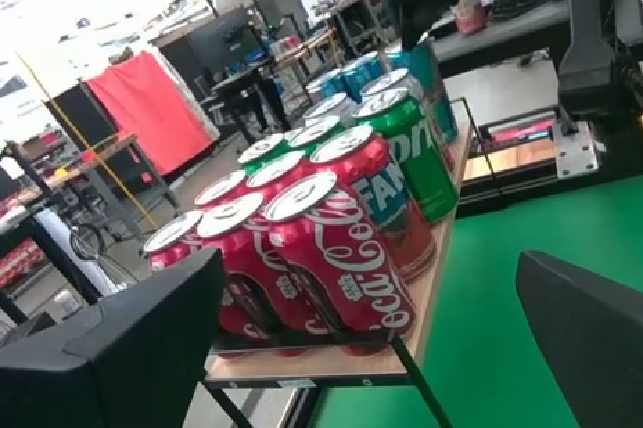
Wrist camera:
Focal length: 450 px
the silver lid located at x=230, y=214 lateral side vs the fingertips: left
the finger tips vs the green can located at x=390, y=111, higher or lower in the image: lower
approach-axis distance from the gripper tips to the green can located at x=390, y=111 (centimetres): 27.9
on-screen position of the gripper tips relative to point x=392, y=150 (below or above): below
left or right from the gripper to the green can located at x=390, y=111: right
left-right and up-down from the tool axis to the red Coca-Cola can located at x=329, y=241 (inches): 0.5 left, 2.6 down
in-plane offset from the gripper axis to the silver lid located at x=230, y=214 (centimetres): 8.2 left, 7.0 down
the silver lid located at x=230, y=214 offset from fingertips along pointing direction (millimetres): 198
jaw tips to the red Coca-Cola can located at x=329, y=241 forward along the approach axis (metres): 0.147
